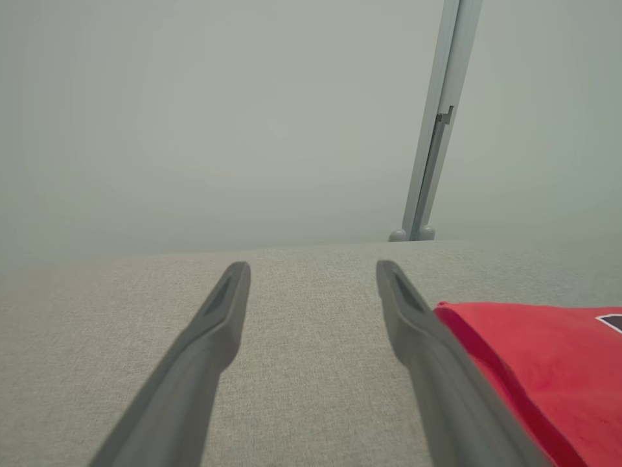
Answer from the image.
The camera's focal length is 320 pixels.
Looking at this photo, is the pale wall at pixel (x=162, y=130) farther from the camera than point (x=158, y=335)?
=> yes
How much farther into the scene does the grey post at pixel (x=436, y=117) lie than point (x=148, y=313)?
=> about 0.364 meters
Is it more than 0.18 meters from the camera to point (x=462, y=276)?
=> yes
Say which is nearer to the lens: point (x=593, y=247) or point (x=379, y=421).
=> point (x=379, y=421)
Between point (x=186, y=48) and point (x=546, y=310), which is nearer the lens?
=> point (x=546, y=310)
How far do you reckon the grey post at pixel (x=436, y=117) is from the pale wall at pixel (x=162, y=130)?
=> about 0.522 meters
